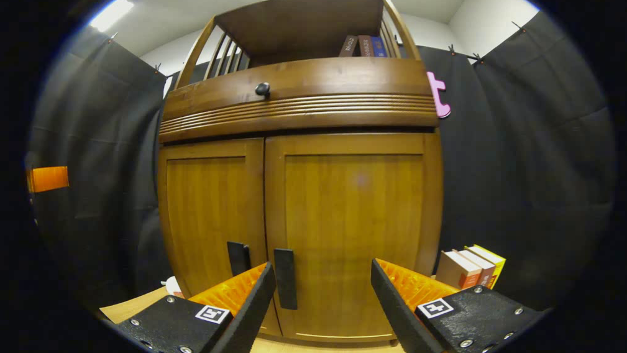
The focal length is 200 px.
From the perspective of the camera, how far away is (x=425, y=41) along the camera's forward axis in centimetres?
99.7

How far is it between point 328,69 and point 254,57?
691 mm

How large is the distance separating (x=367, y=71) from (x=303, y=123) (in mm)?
152

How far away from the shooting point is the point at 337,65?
293mm

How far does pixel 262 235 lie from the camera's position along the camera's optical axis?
321 mm

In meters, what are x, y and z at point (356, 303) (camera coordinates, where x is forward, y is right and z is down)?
(0.292, 0.077, 0.268)

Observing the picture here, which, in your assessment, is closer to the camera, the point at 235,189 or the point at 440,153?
the point at 440,153

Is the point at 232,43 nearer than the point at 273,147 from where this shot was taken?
No

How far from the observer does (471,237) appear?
0.70 meters

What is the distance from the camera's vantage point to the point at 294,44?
66.9 centimetres

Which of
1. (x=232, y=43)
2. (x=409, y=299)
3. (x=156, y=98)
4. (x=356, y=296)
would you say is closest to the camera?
(x=409, y=299)

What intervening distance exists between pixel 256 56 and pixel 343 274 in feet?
3.24

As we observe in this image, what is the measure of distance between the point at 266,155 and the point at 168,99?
32.1 centimetres

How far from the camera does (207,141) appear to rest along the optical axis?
33.9cm

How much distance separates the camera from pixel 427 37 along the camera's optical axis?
993 millimetres

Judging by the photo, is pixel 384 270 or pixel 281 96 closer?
pixel 384 270

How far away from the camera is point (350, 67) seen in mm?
289

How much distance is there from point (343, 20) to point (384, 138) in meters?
0.62

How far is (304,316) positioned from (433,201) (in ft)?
1.14

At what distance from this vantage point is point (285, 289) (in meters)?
0.28

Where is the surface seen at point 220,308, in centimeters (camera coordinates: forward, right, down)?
(7.8, -5.2, 8.3)

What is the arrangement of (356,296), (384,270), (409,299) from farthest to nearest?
(356,296), (384,270), (409,299)

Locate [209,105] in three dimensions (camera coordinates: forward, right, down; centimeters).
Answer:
(33.0, -20.7, -15.5)
